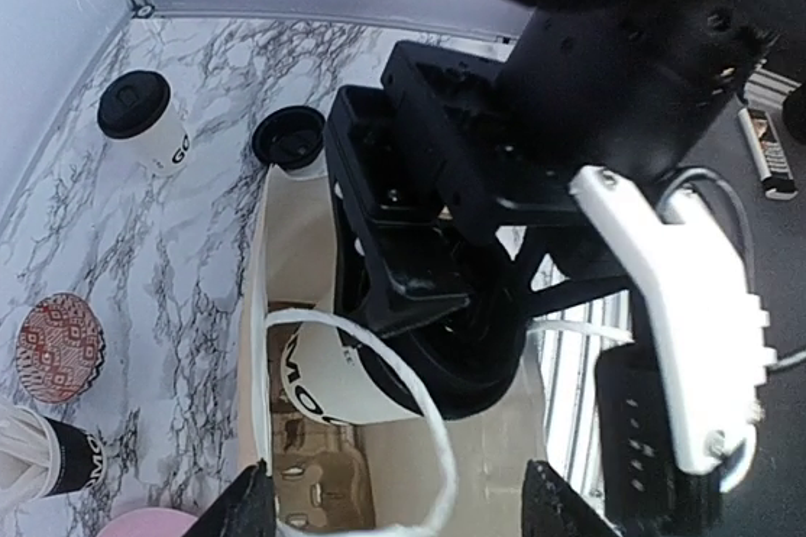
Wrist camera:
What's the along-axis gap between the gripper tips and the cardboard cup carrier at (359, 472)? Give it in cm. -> 19.7
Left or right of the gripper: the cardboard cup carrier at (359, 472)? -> left
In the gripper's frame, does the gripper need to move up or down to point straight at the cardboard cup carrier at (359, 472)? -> down
